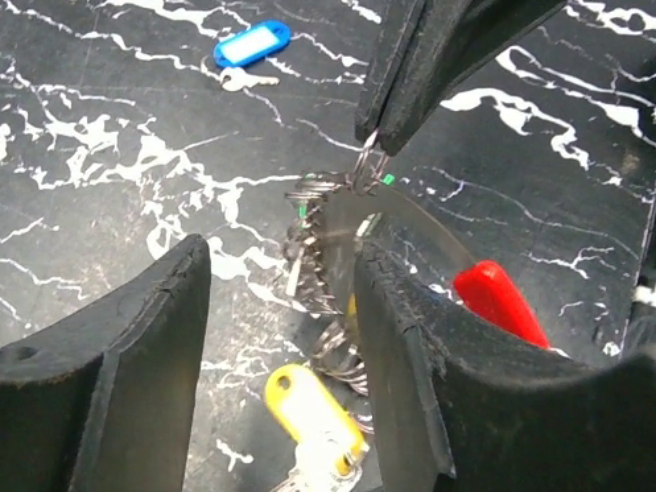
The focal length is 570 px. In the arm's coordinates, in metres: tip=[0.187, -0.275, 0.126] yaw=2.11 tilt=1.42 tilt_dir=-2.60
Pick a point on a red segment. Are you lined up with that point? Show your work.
Red segment: pixel (499, 300)
Where the gripper would land if lowered straight down: (276, 358)
Offset right in the picture ≈ 0.055 m
Offset up in the picture ≈ -0.014 m, ignoring height (the point only appears above the landing spot because of the viewpoint)
Picture right, in the arm's axes = (cos(yaw), sin(yaw)) = (cos(2.11), sin(2.11)) = (-0.513, 0.858)
Picture up, in the arm's axes = (-sin(yaw), cos(yaw)) = (-0.858, -0.513)
Move = offset right × picture right + offset up × picture up = 0.055 × (-0.513, 0.858) + (-0.014) × (-0.858, -0.513) = (-0.016, 0.054) m
New position = tip + move = (0.187, -0.275) + (-0.016, 0.054) = (0.171, -0.221) m
Distance to move = √((-0.016)² + 0.054²) = 0.056 m
Lined up (within 0.02 m)? 0.056 ≥ 0.02, so no
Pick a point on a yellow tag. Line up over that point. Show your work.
Yellow tag: pixel (305, 406)
Where the gripper would land if lowered straight down: (276, 358)
Offset right in the picture ≈ 0.012 m
Offset up in the picture ≈ -0.021 m
Picture right, in the arm's axes = (cos(yaw), sin(yaw)) = (cos(2.11), sin(2.11)) = (-0.513, 0.858)
Picture up, in the arm's axes = (-sin(yaw), cos(yaw)) = (-0.858, -0.513)
Move = offset right × picture right + offset up × picture up = 0.012 × (-0.513, 0.858) + (-0.021) × (-0.858, -0.513) = (0.012, 0.021) m
New position = tip + move = (0.187, -0.275) + (0.012, 0.021) = (0.199, -0.254) m
Distance to move = √(0.012² + 0.021²) = 0.024 m
Already lined up (within 0.02 m)? 0.024 ≥ 0.02, so no
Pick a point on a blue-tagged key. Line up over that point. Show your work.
Blue-tagged key: pixel (265, 37)
Where the gripper would land if lowered straight down: (276, 358)
Offset right in the picture ≈ -0.010 m
Offset up in the picture ≈ 0.182 m
Picture right, in the arm's axes = (cos(yaw), sin(yaw)) = (cos(2.11), sin(2.11)) = (-0.513, 0.858)
Picture up, in the arm's axes = (-sin(yaw), cos(yaw)) = (-0.858, -0.513)
Move = offset right × picture right + offset up × picture up = -0.010 × (-0.513, 0.858) + 0.182 × (-0.858, -0.513) = (-0.151, -0.102) m
New position = tip + move = (0.187, -0.275) + (-0.151, -0.102) = (0.036, -0.377) m
Distance to move = √((-0.151)² + (-0.102)²) = 0.182 m
Already lined up (within 0.02 m)? 0.182 ≥ 0.02, so no
